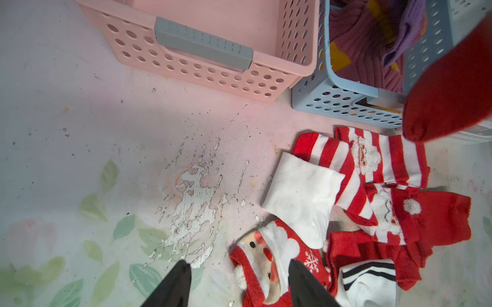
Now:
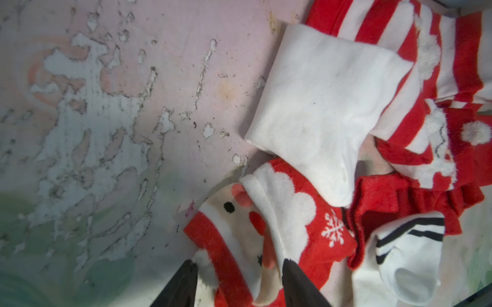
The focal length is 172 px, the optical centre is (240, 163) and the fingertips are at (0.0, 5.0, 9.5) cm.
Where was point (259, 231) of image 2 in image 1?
[268, 259]
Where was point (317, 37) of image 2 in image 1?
[297, 160]
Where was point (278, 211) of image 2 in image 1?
[279, 248]
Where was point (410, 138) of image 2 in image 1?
[359, 209]
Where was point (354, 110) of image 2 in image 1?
[317, 195]
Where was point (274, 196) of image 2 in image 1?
[277, 240]
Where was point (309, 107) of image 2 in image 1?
[294, 193]
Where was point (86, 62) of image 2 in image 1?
[196, 174]
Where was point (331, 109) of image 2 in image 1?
[306, 195]
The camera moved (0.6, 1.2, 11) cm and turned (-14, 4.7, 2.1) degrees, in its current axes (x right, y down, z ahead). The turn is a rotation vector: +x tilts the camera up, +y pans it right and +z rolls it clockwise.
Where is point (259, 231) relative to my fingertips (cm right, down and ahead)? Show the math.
Same point in image 1: (268, 259)
Lens distortion: small, but non-square pixels can throw off triangulation
Depth by eye ≈ 10.4 cm
Right of the camera ≈ 1.1 cm
Down from the camera ≈ 3.9 cm
Offset = (right, down, depth) − fingertips = (1.1, 3.9, 10.4) − (0.0, 5.0, 9.5) = (1.1, -1.1, 0.9) cm
Is that point where the fingertips would close? maybe
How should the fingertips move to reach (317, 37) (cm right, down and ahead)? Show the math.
Same point in image 1: (297, 160)
Lens distortion: small, but non-square pixels can throw off triangulation
Depth by eye ≈ 10.4 cm
Right of the camera ≈ 4.6 cm
Down from the camera ≈ -7.1 cm
Offset = (right, down, depth) − fingertips = (4.6, -7.1, 10.4) − (0.0, 5.0, 9.5) = (4.6, -12.1, 0.9) cm
Is that point where the fingertips would close? no
